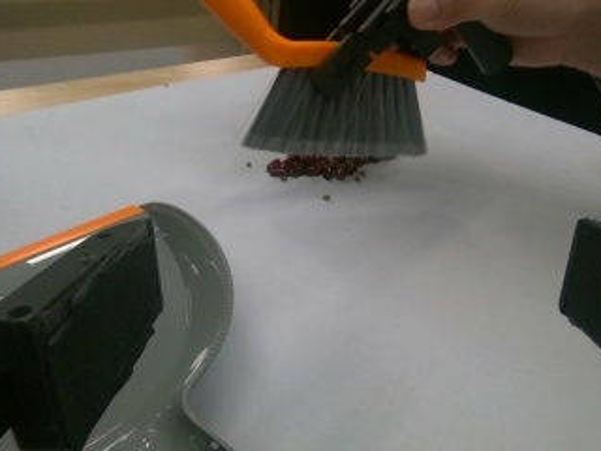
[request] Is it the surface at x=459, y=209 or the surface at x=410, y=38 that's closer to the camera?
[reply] The surface at x=410, y=38
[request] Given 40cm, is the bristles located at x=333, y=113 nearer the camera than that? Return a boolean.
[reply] True
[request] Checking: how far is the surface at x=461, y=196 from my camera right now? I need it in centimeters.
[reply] Roughly 35.0cm
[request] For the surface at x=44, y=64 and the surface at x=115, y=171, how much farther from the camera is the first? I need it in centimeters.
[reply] Roughly 106.4cm
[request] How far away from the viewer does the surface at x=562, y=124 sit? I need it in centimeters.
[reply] Roughly 52.3cm
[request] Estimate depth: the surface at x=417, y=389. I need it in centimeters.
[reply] Roughly 20.0cm
